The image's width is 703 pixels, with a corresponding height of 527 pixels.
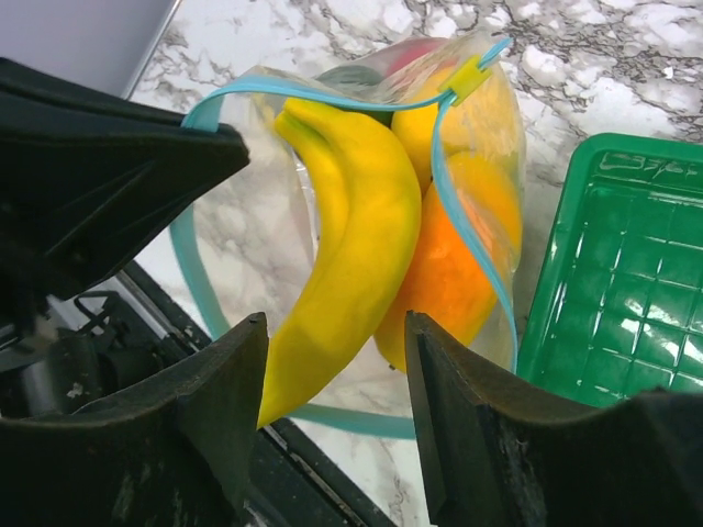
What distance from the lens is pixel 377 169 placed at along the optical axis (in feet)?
0.607

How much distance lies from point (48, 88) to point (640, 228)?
1.113 feet

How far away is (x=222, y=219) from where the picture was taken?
43.8 centimetres

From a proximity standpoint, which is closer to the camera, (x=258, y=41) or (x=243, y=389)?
(x=243, y=389)

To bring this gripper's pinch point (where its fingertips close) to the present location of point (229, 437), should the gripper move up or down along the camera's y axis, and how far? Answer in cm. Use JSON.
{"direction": "down", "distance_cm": 2.1}

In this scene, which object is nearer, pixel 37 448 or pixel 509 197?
pixel 37 448

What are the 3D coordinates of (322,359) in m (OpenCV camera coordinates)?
(-0.013, 0.036, 0.169)

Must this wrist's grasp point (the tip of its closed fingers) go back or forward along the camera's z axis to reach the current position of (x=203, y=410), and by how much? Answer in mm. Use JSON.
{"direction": "back", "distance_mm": 65}

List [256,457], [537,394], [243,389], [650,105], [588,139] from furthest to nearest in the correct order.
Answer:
1. [256,457]
2. [650,105]
3. [588,139]
4. [243,389]
5. [537,394]

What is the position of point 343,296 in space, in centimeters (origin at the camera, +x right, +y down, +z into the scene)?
(-0.5, 1.2, 17.1)

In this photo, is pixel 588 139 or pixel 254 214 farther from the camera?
pixel 254 214

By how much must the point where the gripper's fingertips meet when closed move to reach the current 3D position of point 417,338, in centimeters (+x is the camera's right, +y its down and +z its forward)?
(2.3, 0.0, -3.1)

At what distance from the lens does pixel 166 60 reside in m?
0.481

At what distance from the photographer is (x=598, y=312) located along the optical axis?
304 millimetres

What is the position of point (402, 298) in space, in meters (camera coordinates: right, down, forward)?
(0.022, 0.014, 0.198)

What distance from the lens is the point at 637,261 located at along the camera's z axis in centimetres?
29.7

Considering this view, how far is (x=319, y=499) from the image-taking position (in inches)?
14.96

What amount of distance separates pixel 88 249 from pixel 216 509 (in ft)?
0.360

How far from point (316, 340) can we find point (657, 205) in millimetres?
267

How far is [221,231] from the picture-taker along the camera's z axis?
43.7 centimetres

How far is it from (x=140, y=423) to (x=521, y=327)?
0.308 metres

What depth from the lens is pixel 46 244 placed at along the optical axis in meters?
0.138

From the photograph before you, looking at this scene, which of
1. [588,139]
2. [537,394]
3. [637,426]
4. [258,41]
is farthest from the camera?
[258,41]

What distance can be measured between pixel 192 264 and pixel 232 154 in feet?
0.185

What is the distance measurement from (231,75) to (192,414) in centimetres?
44.1

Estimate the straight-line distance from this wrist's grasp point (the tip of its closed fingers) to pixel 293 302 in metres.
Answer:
0.258

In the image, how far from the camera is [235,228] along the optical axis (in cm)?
43.1
